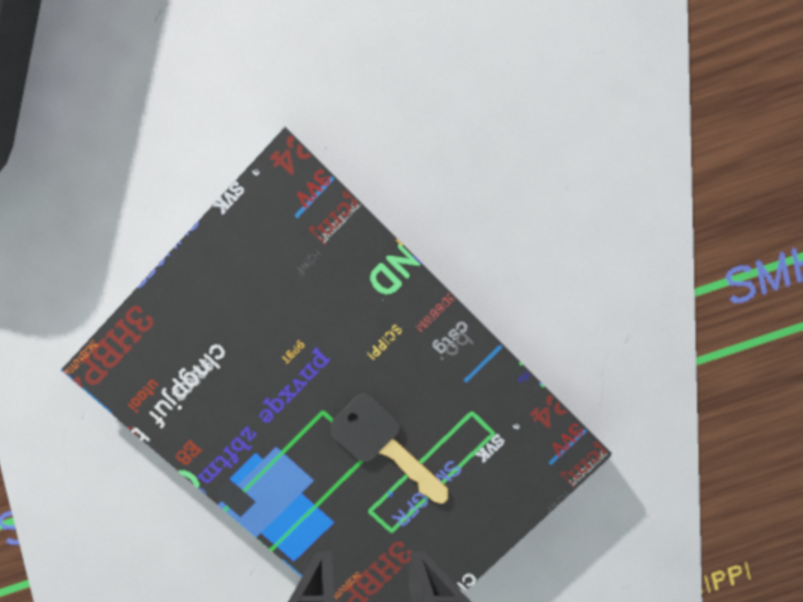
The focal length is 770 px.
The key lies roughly 10 cm from the fingertips.
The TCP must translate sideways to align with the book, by 2 cm left.
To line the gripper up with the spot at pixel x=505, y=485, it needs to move 6 cm right.
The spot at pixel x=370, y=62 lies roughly 18 cm from the fingertips.
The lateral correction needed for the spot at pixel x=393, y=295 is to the right.
